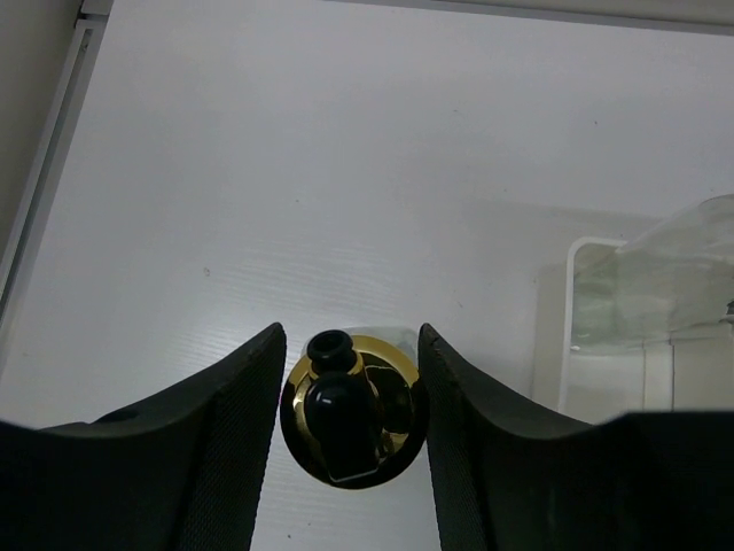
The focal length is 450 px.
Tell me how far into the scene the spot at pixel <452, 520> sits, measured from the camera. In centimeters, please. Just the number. 8.9
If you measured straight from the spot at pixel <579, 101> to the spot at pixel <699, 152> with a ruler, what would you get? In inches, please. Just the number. 4.4
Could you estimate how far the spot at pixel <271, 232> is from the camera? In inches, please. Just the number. 15.2
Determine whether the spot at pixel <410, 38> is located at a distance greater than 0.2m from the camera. Yes
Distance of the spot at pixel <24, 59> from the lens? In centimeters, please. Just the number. 43.0
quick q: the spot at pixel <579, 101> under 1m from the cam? Yes
